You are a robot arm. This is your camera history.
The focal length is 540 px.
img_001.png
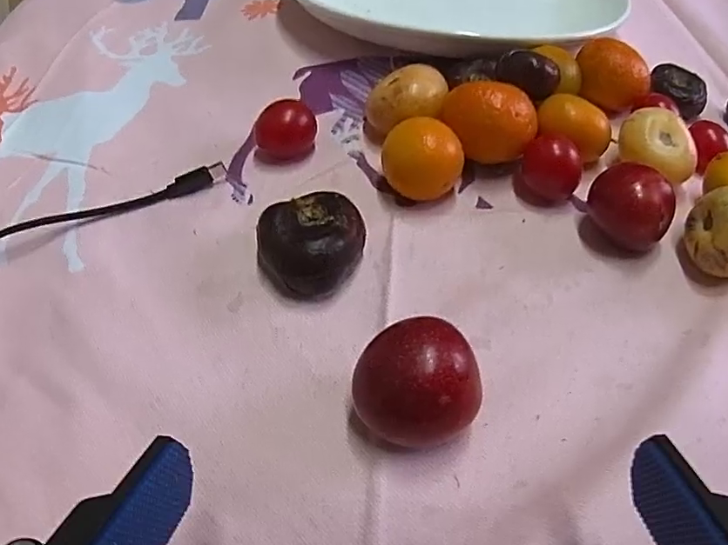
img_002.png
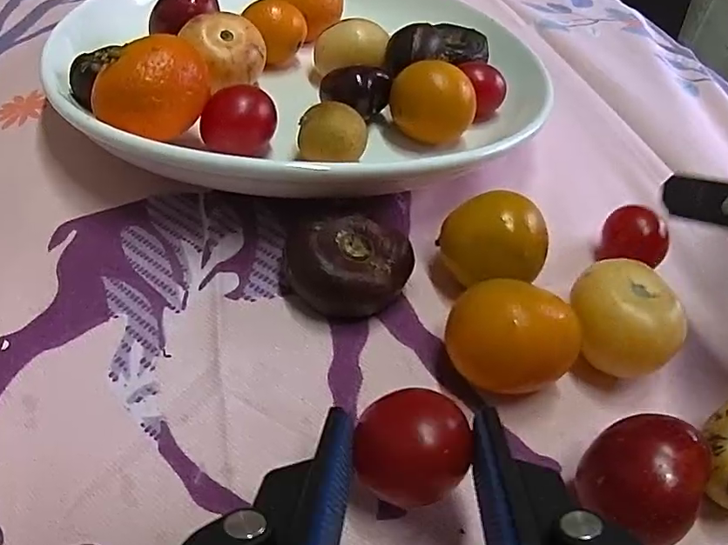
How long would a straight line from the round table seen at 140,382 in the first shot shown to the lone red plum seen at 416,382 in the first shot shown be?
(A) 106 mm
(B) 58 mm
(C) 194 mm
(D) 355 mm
A
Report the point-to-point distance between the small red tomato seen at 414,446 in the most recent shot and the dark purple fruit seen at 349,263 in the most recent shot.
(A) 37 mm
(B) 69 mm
B
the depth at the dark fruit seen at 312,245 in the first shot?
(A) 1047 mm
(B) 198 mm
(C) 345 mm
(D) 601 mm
B
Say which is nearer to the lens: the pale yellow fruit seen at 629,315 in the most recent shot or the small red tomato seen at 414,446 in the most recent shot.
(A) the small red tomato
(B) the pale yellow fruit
A
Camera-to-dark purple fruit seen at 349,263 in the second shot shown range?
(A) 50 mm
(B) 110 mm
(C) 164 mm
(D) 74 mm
C
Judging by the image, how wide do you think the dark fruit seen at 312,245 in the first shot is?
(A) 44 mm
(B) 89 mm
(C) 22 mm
A
